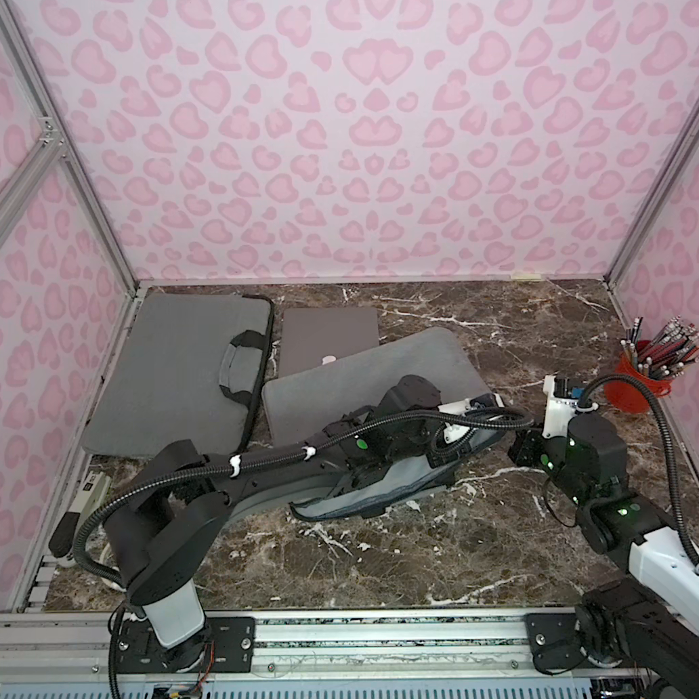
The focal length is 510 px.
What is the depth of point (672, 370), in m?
0.879
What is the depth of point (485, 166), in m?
1.043
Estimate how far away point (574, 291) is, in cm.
121.2
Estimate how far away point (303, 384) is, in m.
0.998
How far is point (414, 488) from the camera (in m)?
0.832
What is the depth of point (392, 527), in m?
0.865
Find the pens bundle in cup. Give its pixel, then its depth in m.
(661, 354), 0.922 m
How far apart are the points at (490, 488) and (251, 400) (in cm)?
47.5
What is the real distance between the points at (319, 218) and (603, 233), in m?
0.660
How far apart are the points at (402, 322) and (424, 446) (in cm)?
49.2
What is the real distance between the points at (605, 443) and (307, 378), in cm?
55.0
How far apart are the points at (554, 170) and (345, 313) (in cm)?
54.0
